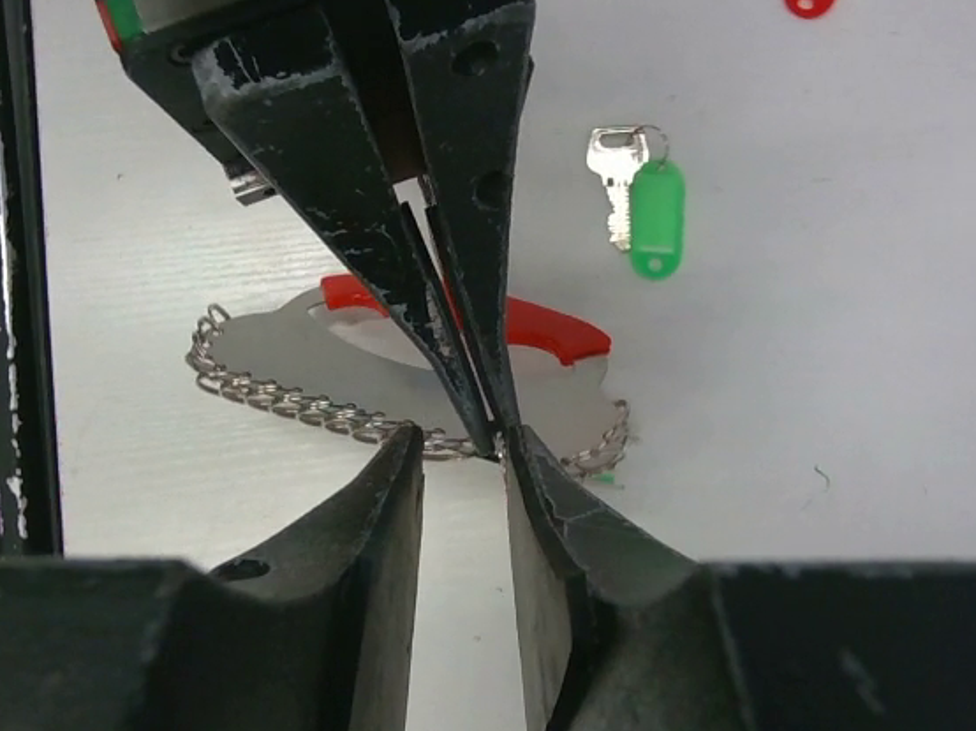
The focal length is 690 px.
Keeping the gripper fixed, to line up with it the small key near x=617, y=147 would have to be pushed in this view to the left.
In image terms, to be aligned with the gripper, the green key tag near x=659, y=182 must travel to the left.
